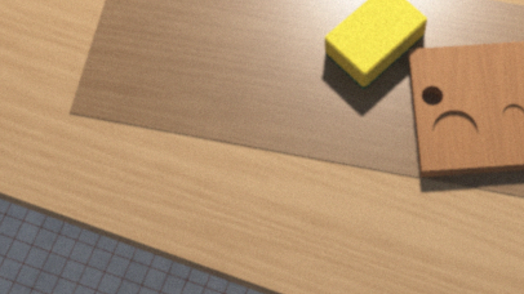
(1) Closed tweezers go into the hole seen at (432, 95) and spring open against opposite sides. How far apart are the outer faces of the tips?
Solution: 2.4 centimetres.
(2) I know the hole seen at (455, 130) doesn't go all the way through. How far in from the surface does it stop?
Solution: 0.5 centimetres.
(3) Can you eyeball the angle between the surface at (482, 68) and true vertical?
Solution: 90°.
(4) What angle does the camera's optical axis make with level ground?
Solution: 68°.
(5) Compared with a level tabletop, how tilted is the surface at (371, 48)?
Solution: 0°.
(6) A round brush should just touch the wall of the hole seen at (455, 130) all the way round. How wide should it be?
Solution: 4.9 centimetres.
